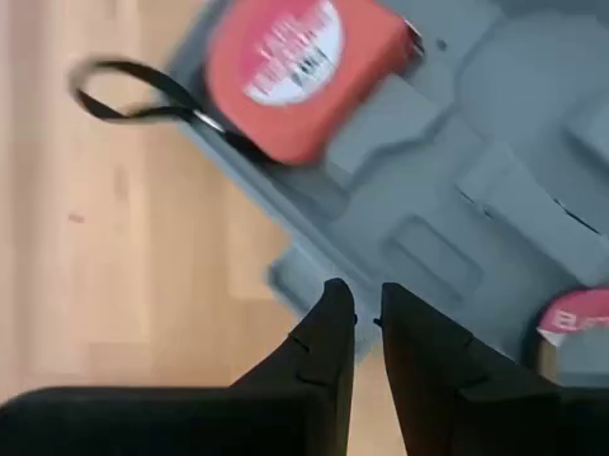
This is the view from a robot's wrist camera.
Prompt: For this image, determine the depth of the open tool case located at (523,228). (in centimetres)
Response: 11.9

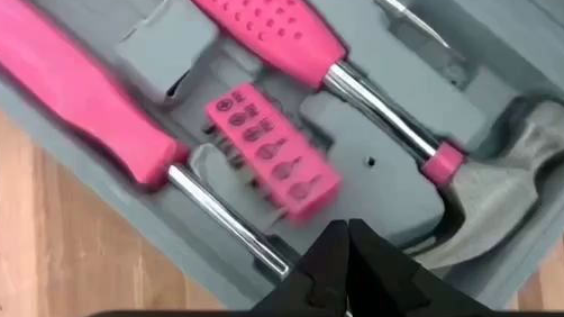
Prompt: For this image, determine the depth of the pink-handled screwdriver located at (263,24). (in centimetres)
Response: 11.4

